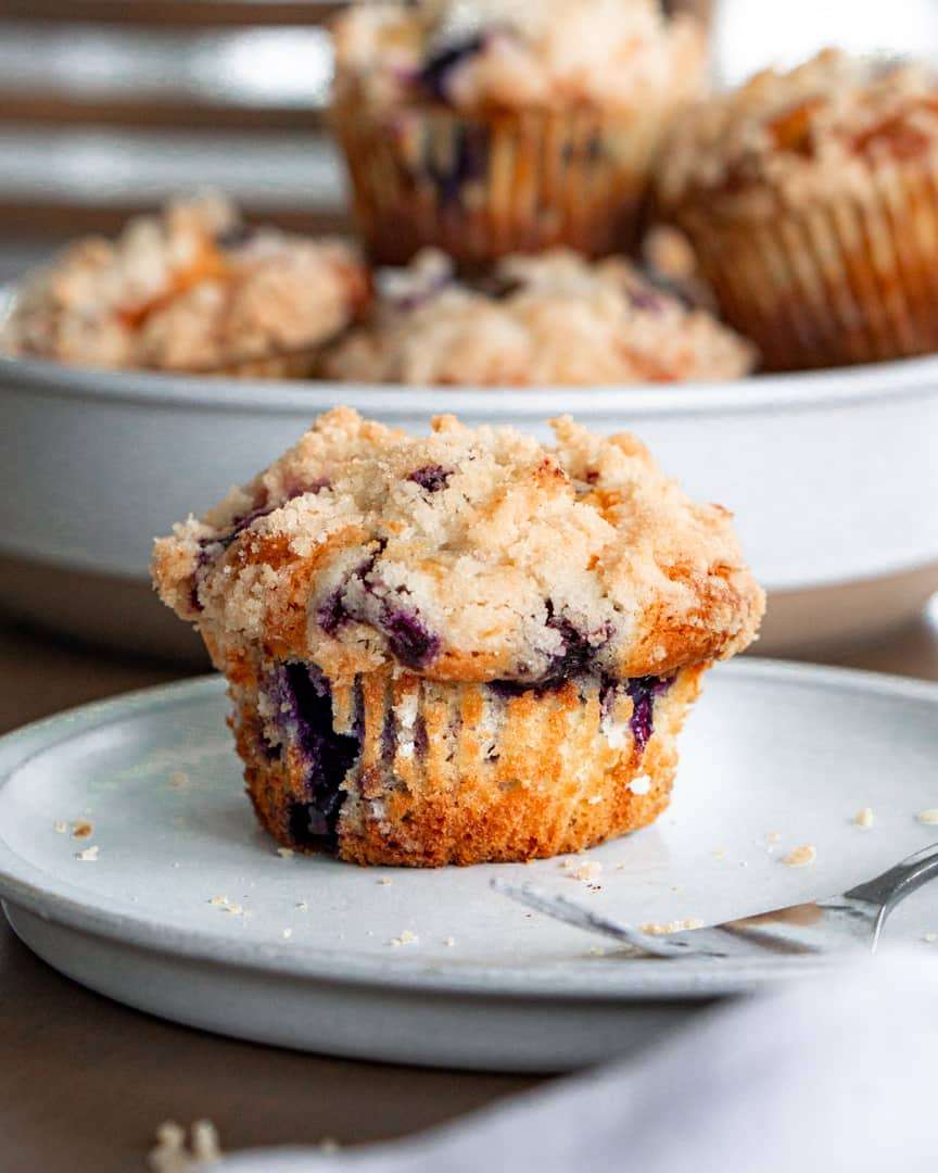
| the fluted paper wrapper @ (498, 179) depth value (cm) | 58.7 |
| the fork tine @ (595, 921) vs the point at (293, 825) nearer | fork tine @ (595, 921) |
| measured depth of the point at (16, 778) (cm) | 37.9 |
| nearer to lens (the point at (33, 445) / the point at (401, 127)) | point at (33, 445) |
